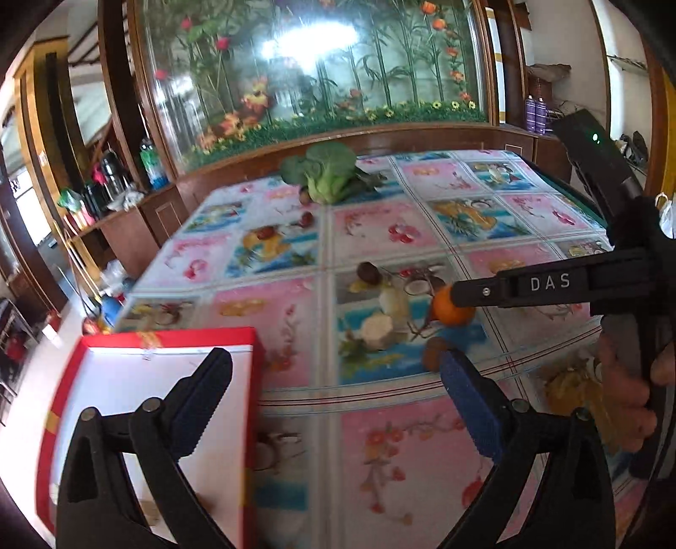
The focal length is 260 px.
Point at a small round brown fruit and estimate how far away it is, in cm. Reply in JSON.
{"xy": [367, 271], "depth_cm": 24.7}
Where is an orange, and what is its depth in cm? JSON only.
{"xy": [451, 315], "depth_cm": 18.2}
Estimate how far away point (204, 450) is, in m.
0.140
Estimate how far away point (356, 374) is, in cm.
18.3
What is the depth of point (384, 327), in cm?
19.1
